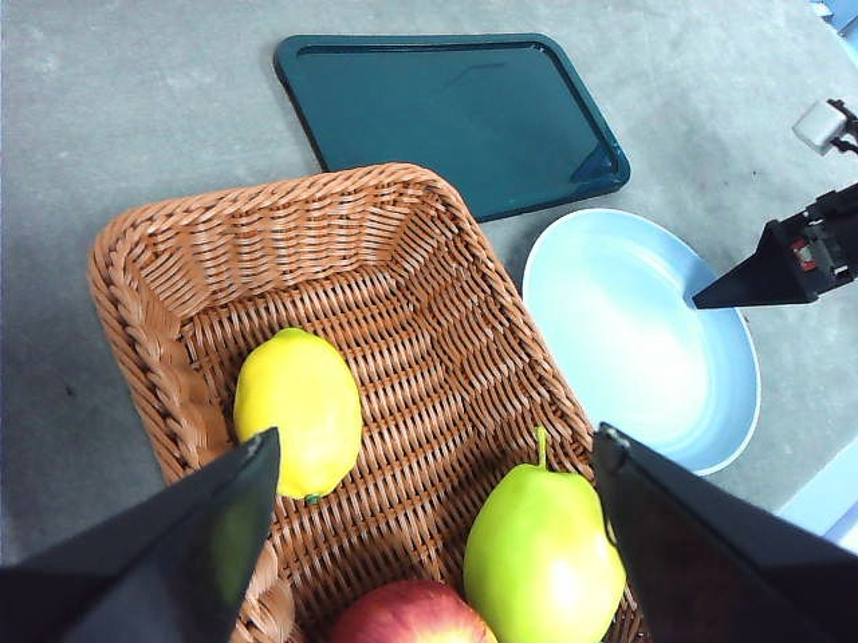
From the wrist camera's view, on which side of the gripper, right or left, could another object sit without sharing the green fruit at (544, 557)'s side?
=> left
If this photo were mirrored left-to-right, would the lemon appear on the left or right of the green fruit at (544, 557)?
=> right
